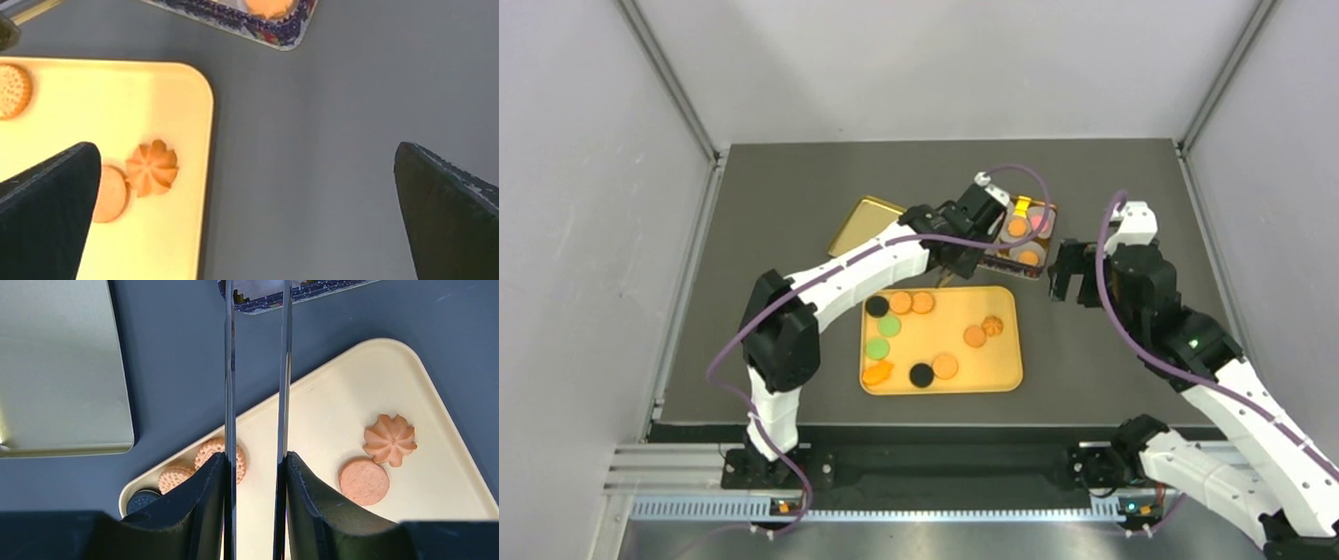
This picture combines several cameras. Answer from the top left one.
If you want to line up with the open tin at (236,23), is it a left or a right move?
For the open tin at (236,23), it's left.
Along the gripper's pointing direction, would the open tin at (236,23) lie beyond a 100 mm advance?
yes
